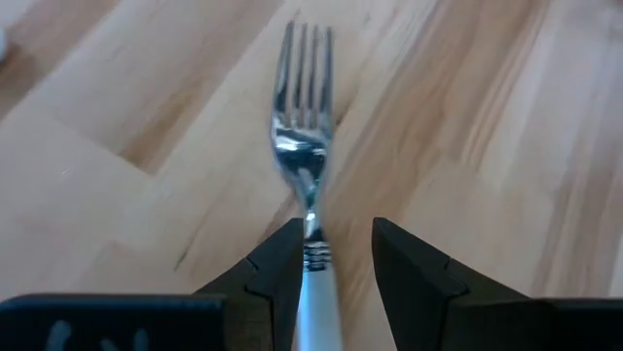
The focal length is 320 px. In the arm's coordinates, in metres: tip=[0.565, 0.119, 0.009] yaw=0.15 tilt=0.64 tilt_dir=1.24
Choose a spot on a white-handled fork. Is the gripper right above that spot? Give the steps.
White-handled fork: pixel (307, 185)
Where the gripper would land: (332, 234)
Gap right in the image ≈ -0.011 m
Gap up in the image ≈ 0.017 m
Image right, in the arm's axes = (cos(yaw), sin(yaw)) = (cos(0.15), sin(0.15)) = (0.989, 0.149)
Image up, in the arm's axes = (-sin(yaw), cos(yaw)) = (-0.149, 0.989)
Move = gap right × image right + gap up × image up = -0.011 × (0.989, 0.149) + 0.017 × (-0.149, 0.989) = (-0.013, 0.015) m
Target = tip + move = (0.565, 0.119) + (-0.013, 0.015) = (0.552, 0.134) m
Length of the move = √((-0.013)² + 0.015²) = 0.01985 m
Lined up (within 0.02 m)? 0.01985 < 0.02, so yes
